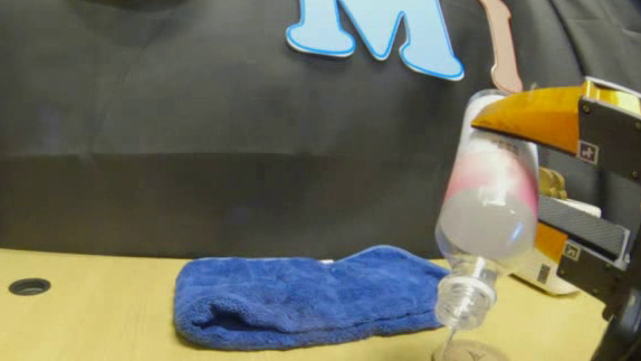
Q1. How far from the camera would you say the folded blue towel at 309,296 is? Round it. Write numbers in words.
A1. Fifteen inches.

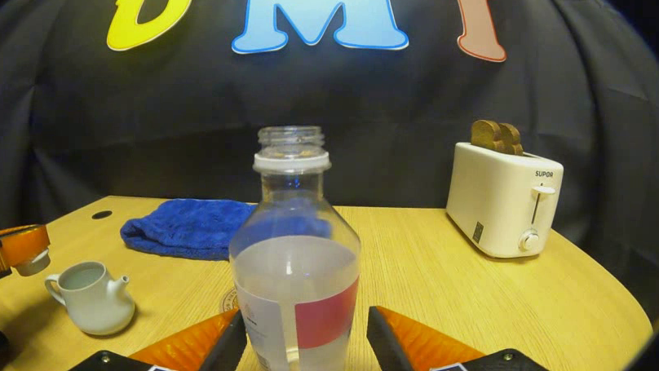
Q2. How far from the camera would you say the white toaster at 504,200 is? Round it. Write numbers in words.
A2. Eleven inches.

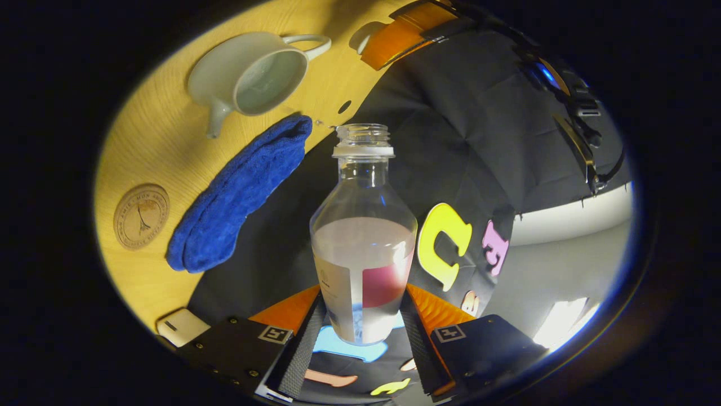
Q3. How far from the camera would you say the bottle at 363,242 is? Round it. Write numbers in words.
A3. Three inches.

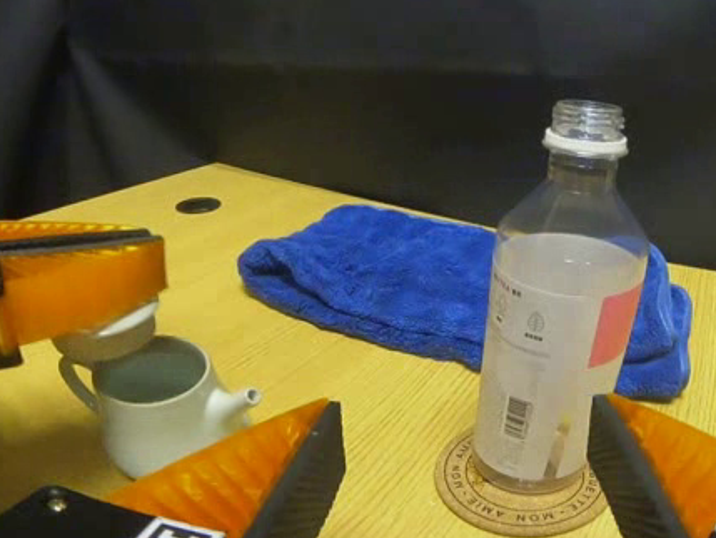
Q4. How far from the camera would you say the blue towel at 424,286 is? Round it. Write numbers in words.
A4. Fourteen inches.

